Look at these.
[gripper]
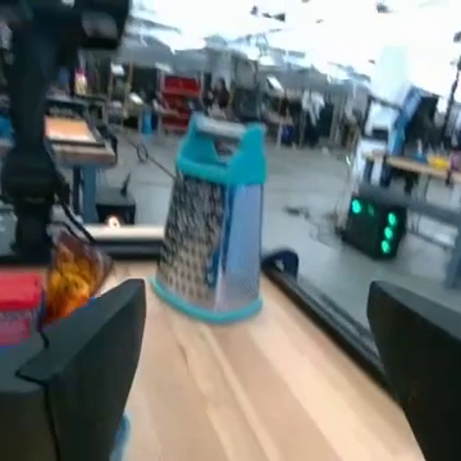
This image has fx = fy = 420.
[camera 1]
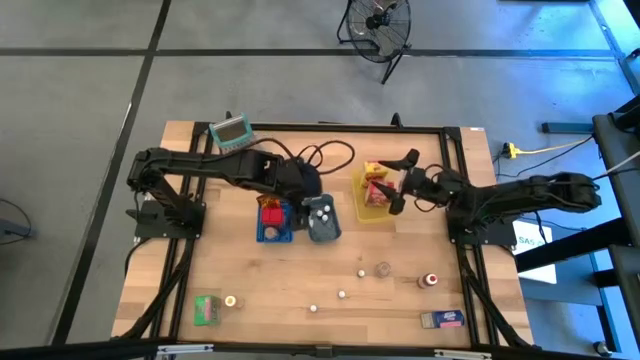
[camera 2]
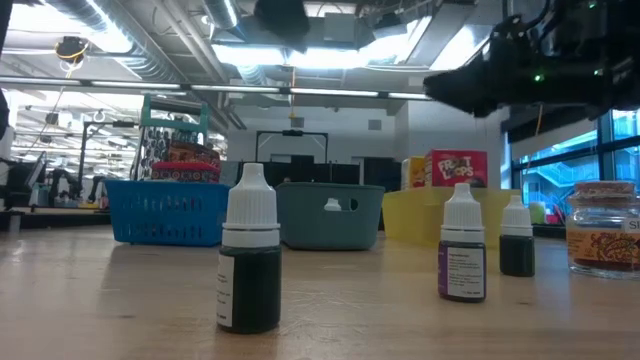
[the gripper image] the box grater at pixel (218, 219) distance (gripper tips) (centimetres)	40.7
